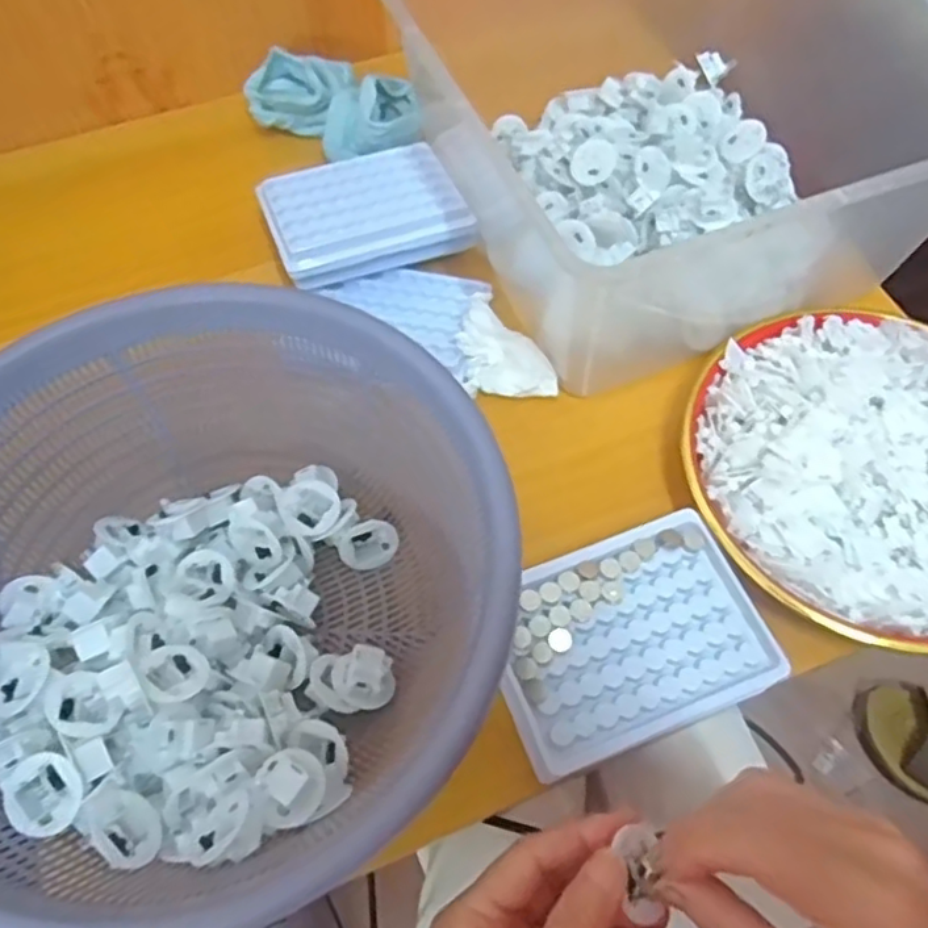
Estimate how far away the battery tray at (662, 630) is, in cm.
39.8
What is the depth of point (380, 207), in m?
0.529
